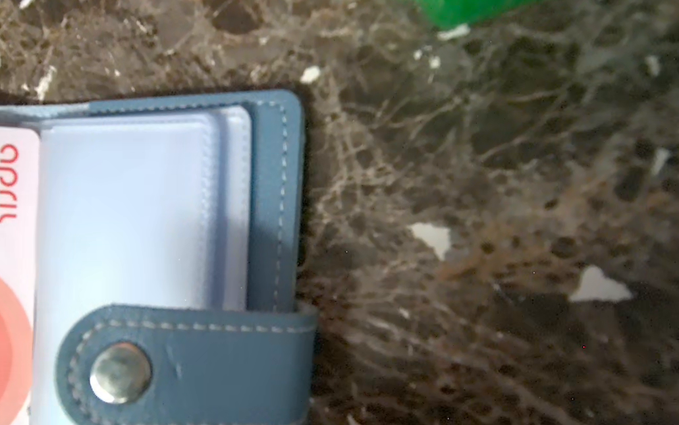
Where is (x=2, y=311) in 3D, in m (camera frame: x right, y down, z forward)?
(-0.085, 0.023, 0.099)

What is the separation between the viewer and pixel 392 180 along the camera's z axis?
0.095 meters

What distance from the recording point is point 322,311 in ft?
0.318

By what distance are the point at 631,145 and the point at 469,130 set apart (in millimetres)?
26

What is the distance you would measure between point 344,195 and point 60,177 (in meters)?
0.070

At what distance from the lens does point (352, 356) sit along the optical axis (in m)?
0.095

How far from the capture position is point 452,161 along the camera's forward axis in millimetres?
93

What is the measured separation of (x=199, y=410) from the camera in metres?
0.071

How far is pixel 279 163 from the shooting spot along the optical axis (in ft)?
0.308

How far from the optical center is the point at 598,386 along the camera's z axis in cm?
8.7

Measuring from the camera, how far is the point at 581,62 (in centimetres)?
8.8

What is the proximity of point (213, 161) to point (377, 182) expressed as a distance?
35mm

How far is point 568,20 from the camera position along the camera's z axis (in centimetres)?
8.8

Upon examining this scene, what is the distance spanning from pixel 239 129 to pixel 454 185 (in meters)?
0.045

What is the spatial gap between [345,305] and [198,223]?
0.117 ft

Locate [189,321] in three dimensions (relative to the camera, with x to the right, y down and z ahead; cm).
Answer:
(-2.5, 1.7, 7.0)

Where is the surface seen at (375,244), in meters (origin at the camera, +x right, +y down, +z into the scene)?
(0.007, 0.006, 0.096)
